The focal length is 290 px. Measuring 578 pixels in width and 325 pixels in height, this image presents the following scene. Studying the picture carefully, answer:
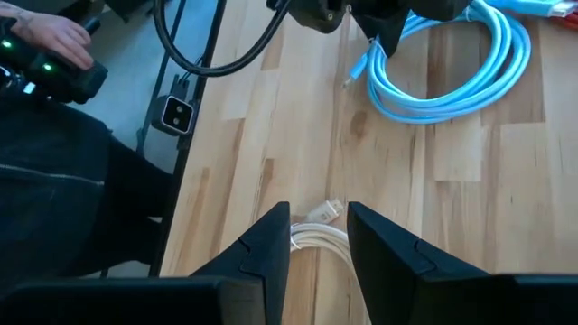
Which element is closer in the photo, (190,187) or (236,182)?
(236,182)

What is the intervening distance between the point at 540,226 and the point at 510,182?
0.037m

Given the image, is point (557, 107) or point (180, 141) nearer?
point (557, 107)

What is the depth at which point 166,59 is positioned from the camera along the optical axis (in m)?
2.229

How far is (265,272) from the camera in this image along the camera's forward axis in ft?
0.198

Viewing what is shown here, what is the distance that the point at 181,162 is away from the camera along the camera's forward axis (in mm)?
428

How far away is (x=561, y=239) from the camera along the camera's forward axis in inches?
8.16

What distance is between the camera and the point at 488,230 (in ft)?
0.752

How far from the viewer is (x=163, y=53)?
226.5 centimetres

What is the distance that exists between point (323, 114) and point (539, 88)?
194 millimetres

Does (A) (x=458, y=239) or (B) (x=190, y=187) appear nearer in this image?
(A) (x=458, y=239)

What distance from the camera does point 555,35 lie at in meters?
0.247

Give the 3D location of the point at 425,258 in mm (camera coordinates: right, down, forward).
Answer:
(29, 21, 65)

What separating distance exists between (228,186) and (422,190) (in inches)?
8.96

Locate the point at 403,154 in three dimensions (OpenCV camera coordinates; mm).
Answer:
(104, -7, 279)

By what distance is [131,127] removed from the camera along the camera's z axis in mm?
2190

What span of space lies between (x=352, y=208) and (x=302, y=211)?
0.215 m
